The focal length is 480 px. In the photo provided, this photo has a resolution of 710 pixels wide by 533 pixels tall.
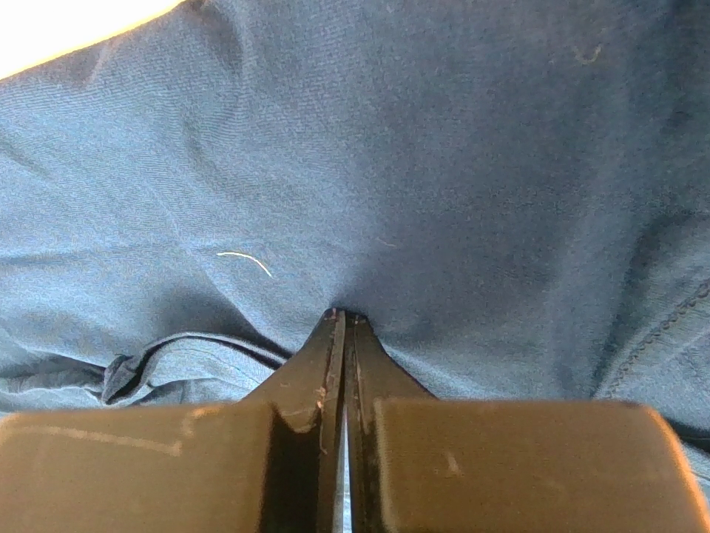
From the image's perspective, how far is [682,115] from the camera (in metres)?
0.091

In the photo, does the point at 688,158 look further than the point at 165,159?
No

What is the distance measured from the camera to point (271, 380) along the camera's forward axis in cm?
9.1

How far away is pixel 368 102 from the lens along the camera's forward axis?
0.330 feet

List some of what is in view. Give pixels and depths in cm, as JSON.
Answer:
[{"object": "navy cloth", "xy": [415, 200], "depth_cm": 11.4}]

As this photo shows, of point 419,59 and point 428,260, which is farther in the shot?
point 428,260

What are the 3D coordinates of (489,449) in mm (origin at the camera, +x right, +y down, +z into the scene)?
(9, 12, 32)

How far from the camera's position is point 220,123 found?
11.4cm

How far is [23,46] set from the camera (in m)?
0.121

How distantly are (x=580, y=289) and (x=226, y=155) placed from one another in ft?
0.312

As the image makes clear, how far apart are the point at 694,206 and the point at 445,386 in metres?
0.087

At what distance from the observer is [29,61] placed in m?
0.123

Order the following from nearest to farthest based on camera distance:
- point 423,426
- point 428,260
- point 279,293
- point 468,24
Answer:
point 423,426 < point 468,24 < point 428,260 < point 279,293

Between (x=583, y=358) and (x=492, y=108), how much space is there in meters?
0.078

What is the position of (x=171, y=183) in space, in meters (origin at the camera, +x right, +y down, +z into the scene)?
(-0.051, -0.023, 0.133)

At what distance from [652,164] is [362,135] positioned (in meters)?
0.061

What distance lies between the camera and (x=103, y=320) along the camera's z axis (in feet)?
0.634

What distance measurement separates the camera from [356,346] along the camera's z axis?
0.110 m
